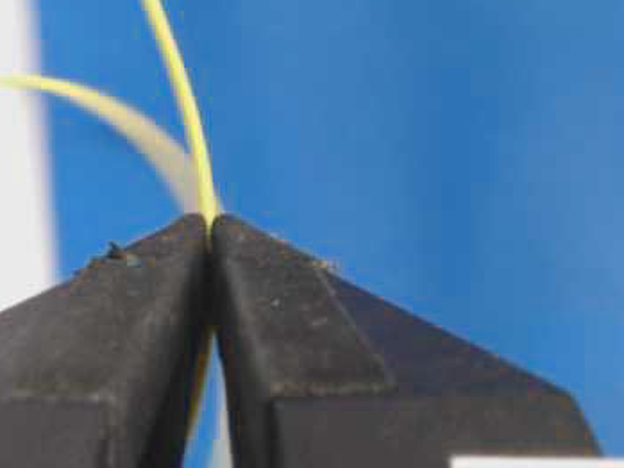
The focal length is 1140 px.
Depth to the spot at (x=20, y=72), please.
~264 millimetres
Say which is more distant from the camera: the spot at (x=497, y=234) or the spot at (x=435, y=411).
The spot at (x=497, y=234)
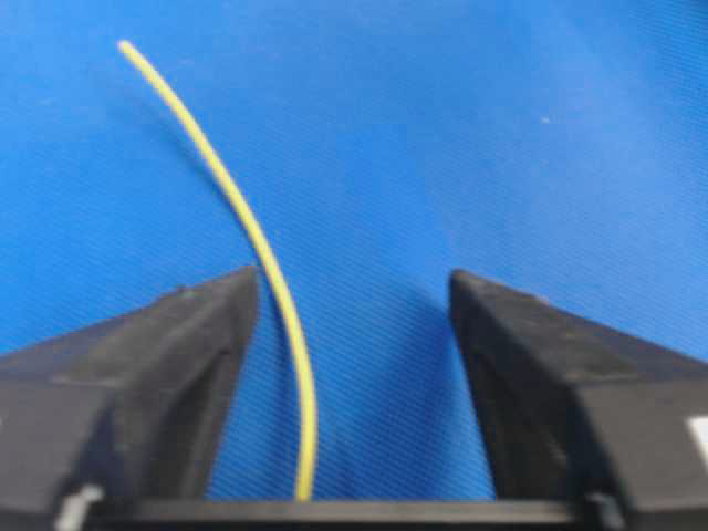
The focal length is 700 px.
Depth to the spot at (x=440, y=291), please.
~166 millimetres
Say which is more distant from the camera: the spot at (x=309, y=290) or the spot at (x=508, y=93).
The spot at (x=508, y=93)
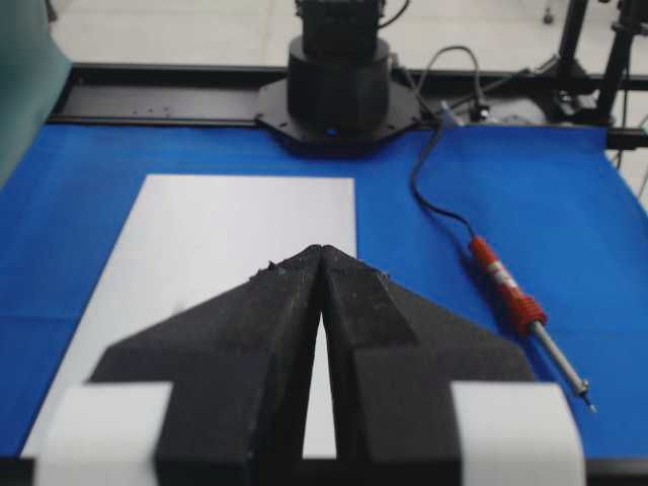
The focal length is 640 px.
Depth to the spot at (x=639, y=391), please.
~450 millimetres
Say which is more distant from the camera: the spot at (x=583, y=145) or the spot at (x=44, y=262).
The spot at (x=583, y=145)
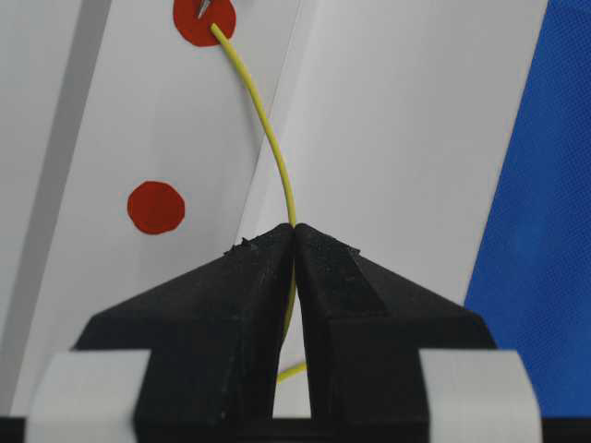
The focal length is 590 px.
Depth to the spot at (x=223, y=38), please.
~166 millimetres
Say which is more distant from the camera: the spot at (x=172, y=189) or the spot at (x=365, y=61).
The spot at (x=365, y=61)
